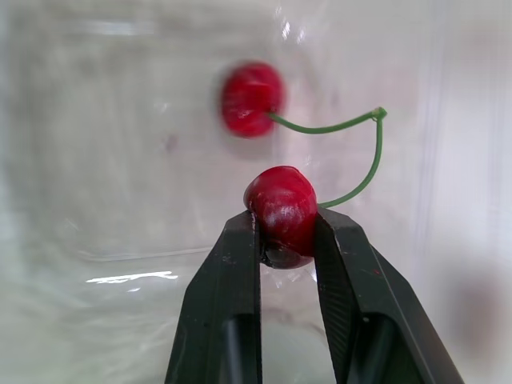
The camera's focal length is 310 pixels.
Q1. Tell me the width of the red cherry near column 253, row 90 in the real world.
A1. 2.8 centimetres

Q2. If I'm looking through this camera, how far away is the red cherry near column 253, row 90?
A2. 13.9 centimetres

